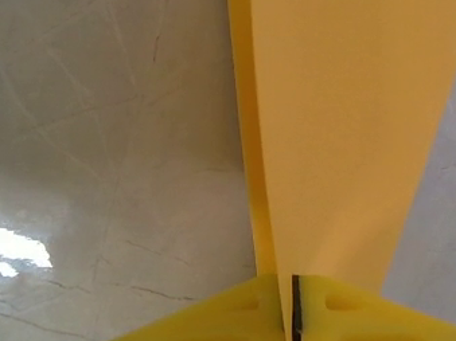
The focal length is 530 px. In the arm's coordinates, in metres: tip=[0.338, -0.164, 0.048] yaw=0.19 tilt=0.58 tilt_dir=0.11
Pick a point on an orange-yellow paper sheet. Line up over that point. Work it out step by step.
Orange-yellow paper sheet: at (354, 12)
Going straight down, the gripper lands at: (214, 207)
Error right in the image ≈ 0.034 m
Error up in the image ≈ 0.039 m
Image right, in the arm's axes = (cos(yaw), sin(yaw)) = (cos(0.19), sin(0.19)) = (0.982, 0.189)
Image up, in the arm's axes = (-sin(yaw), cos(yaw)) = (-0.189, 0.982)
Move = error right × image right + error up × image up = 0.034 × (0.982, 0.189) + 0.039 × (-0.189, 0.982) = (0.026, 0.045) m
New position = tip + move = (0.338, -0.164) + (0.026, 0.045) = (0.364, -0.119) m
Length of the move = √(0.026² + 0.045²) = 0.052 m
Already lined up (within 0.02 m)? 0.052 ≥ 0.02, so no
